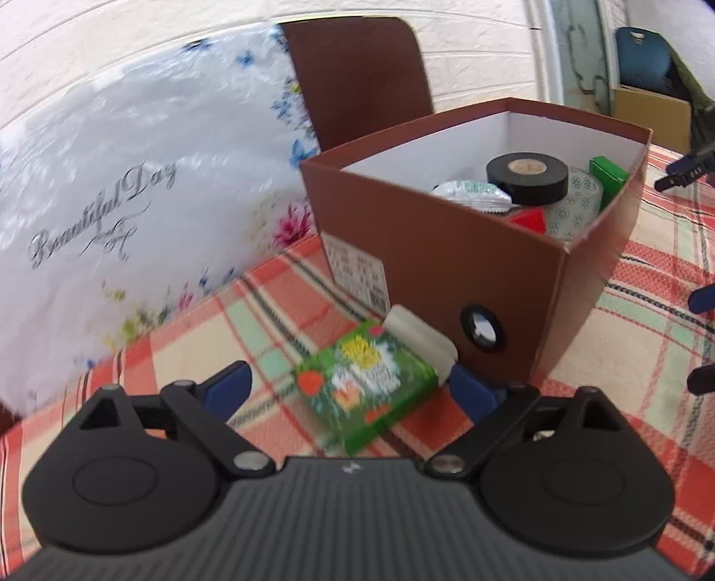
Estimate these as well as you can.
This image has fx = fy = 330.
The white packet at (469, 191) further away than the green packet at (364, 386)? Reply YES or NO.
YES
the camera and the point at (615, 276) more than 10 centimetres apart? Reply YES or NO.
YES
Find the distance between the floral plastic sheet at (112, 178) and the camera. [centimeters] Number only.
23.3
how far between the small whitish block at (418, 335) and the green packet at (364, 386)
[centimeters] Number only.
4.2
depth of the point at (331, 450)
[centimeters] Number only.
15.8
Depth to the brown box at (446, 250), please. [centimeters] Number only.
13.8
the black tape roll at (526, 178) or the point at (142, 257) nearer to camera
black tape roll at (526, 178)
